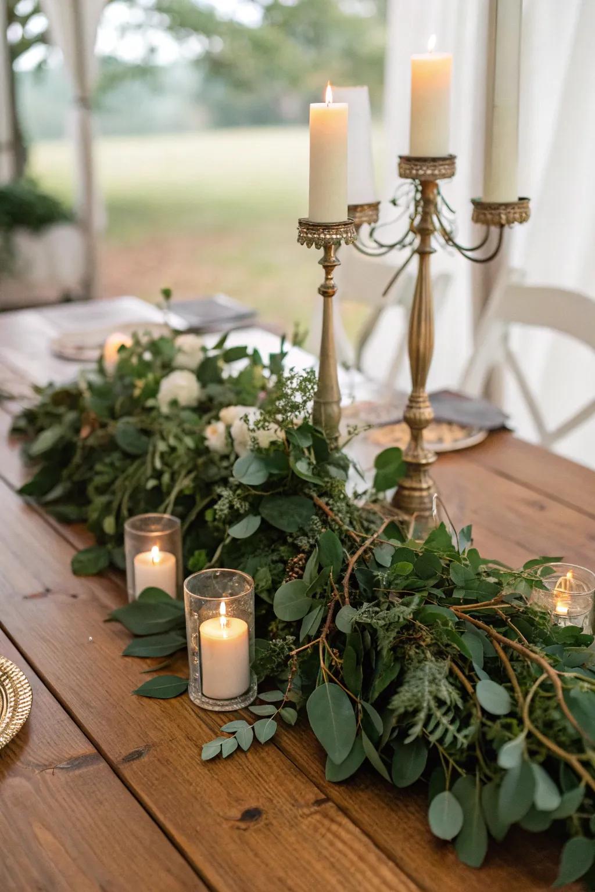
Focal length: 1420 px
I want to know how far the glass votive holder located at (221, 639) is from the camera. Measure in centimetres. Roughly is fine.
approximately 125 cm
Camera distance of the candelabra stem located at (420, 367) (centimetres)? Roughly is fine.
approximately 151 cm
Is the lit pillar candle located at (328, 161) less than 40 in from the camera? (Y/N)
N
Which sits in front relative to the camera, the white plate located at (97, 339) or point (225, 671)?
point (225, 671)
